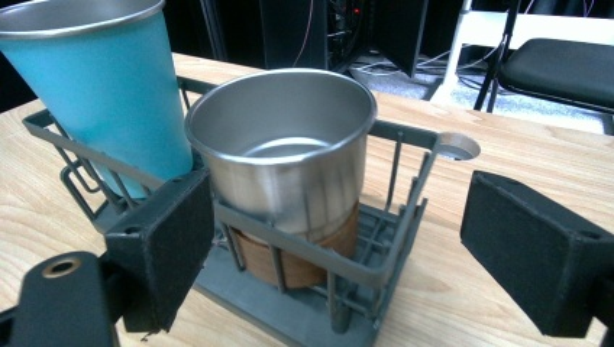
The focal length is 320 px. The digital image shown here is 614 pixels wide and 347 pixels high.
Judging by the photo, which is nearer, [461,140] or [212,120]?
[212,120]

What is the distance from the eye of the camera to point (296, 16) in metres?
1.402

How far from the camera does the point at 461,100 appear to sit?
1.595m

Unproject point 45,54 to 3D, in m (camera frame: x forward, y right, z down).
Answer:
(0.137, -0.115, -0.053)

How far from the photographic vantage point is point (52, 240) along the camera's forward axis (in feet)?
0.817

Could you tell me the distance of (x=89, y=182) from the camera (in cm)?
30.3

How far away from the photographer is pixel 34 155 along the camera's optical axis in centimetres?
34.3

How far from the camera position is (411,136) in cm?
16.4

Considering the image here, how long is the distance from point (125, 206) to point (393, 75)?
1898mm

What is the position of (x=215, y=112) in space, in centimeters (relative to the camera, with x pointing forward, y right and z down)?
(15.7, -4.5, -3.1)

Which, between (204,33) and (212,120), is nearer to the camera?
(212,120)

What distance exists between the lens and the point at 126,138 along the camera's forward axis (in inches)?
6.96

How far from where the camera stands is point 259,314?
0.595ft

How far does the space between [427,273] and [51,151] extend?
0.403 m

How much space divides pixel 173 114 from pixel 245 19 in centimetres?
160.5

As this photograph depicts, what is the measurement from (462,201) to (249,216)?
205mm

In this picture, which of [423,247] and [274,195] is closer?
[274,195]
